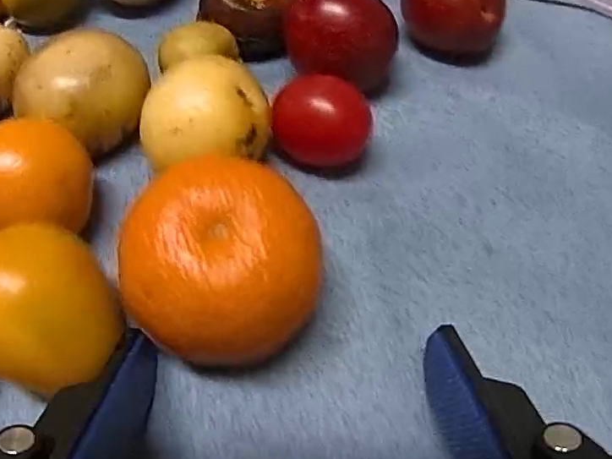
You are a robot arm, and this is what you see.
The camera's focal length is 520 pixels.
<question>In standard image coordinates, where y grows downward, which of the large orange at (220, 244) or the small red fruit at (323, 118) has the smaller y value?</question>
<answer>The small red fruit.</answer>
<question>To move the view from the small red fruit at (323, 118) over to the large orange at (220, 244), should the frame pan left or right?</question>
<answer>Left.</answer>
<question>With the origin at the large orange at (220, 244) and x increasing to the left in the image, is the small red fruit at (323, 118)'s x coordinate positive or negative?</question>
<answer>Negative.</answer>
